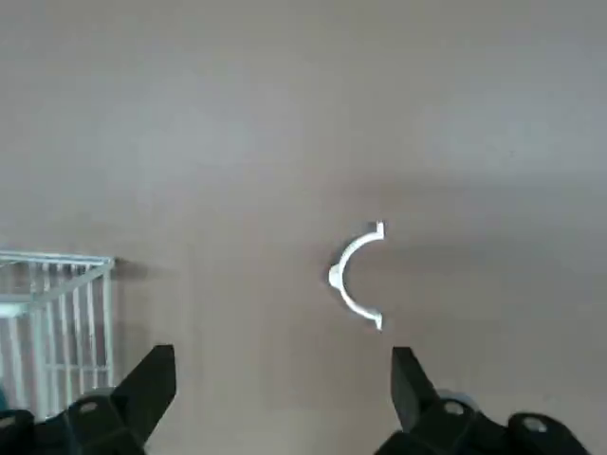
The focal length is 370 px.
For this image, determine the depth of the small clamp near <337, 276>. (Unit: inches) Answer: 20.2
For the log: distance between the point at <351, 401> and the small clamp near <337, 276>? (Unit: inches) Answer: 7.7
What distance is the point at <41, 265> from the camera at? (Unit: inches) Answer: 20.2
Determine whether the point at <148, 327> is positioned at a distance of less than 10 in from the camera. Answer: No.
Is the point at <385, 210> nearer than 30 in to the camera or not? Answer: Yes.
